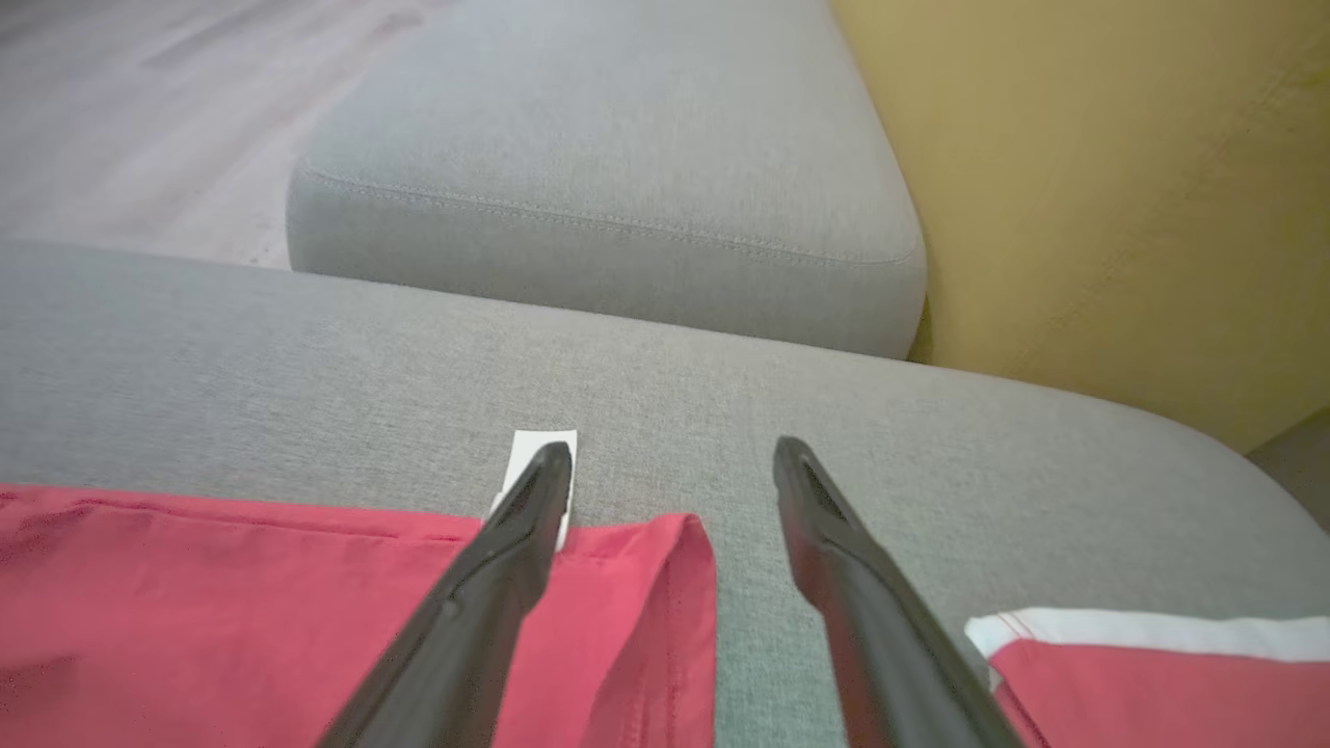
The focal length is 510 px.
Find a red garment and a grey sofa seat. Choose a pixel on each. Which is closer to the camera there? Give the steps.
Red garment: pixel (205, 614), depth ≈ 14.4 cm
Grey sofa seat: pixel (611, 157), depth ≈ 40.4 cm
Depths: 14.4 < 40.4
Closer to the camera: red garment
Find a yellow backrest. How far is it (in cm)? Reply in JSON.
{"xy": [1106, 126], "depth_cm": 31.9}
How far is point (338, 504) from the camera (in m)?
0.176
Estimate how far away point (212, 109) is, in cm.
104.5
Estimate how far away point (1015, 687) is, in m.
0.140
